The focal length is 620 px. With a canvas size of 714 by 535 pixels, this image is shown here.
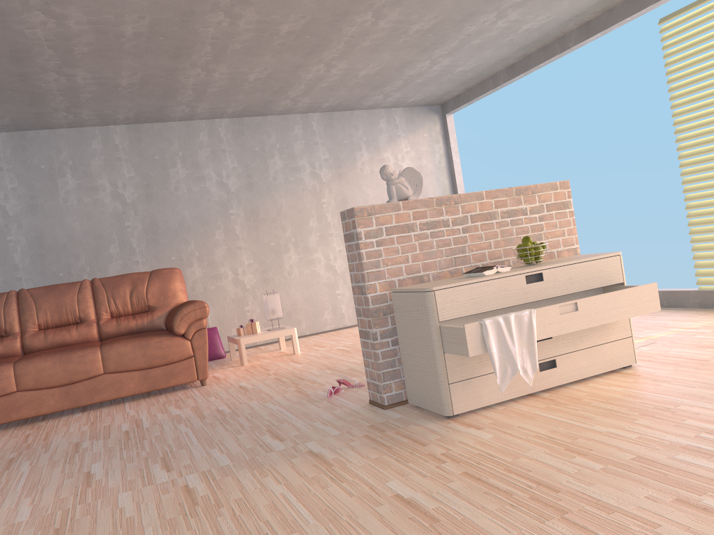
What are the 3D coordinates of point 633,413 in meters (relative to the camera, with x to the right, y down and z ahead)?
(1.12, 0.59, 2.51)

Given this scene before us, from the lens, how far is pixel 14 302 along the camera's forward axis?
4954mm

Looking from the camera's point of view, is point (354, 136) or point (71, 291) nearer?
point (71, 291)

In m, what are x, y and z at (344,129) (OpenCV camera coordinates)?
(-0.14, -1.59, 7.12)

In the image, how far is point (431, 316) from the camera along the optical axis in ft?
9.24

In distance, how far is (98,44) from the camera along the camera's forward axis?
13.6ft

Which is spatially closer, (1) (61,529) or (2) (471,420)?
(1) (61,529)

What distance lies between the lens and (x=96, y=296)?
514cm

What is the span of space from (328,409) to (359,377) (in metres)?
0.77

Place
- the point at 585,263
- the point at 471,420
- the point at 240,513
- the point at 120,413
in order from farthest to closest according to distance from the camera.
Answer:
the point at 120,413
the point at 585,263
the point at 471,420
the point at 240,513

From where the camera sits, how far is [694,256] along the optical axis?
15.5 ft

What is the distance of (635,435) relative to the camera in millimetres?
2261

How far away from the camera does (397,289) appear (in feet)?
10.1

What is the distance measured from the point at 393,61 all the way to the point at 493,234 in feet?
8.79

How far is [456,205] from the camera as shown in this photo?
3.40 meters

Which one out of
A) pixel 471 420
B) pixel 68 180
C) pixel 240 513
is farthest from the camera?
pixel 68 180

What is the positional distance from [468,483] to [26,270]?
520 cm

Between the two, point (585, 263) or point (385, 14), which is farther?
point (385, 14)

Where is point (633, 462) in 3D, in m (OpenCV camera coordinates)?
(0.91, 0.64, 2.03)

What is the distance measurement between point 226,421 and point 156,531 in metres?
1.41

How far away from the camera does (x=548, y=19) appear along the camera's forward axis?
5051mm

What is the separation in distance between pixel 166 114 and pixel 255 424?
12.7 ft

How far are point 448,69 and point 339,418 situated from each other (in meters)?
4.10
